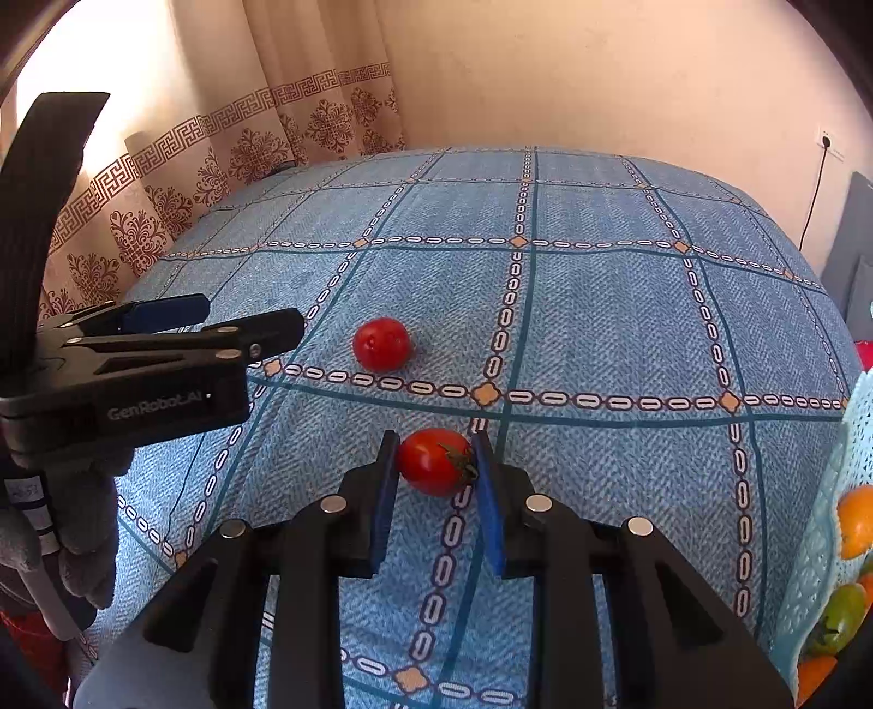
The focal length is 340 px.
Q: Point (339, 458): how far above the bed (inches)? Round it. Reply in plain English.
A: Measured up from the bed, point (339, 458) is at 0 inches.
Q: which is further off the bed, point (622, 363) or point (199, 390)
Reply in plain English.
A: The one that's higher is point (199, 390).
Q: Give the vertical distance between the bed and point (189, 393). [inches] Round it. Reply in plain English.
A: Relative to the bed, the height of point (189, 393) is 3 inches.
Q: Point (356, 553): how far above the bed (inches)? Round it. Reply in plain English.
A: Point (356, 553) is 2 inches above the bed.
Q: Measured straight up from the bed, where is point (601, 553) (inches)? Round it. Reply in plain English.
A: Relative to the bed, the height of point (601, 553) is 2 inches.
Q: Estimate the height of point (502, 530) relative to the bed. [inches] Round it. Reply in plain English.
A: Relative to the bed, the height of point (502, 530) is 2 inches.
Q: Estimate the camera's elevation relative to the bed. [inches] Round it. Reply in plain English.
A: The camera is 5 inches above the bed.
